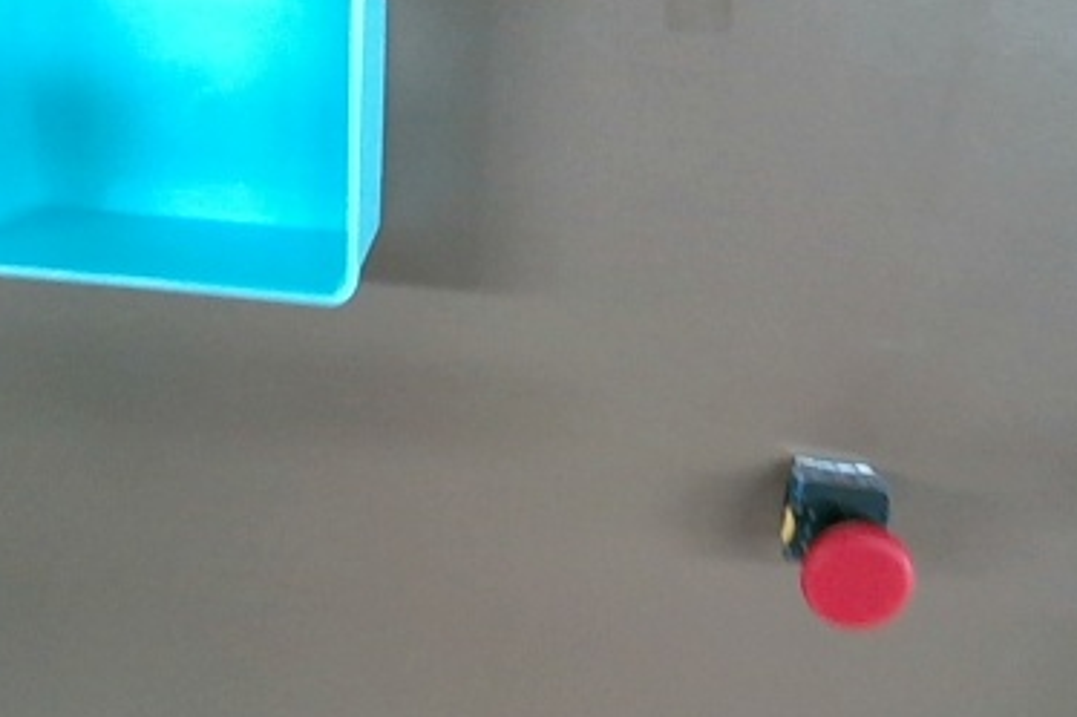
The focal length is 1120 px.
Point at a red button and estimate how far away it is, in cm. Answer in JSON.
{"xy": [856, 571], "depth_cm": 37.9}
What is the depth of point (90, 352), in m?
0.434
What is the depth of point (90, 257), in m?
0.376
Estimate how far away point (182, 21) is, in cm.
39.4
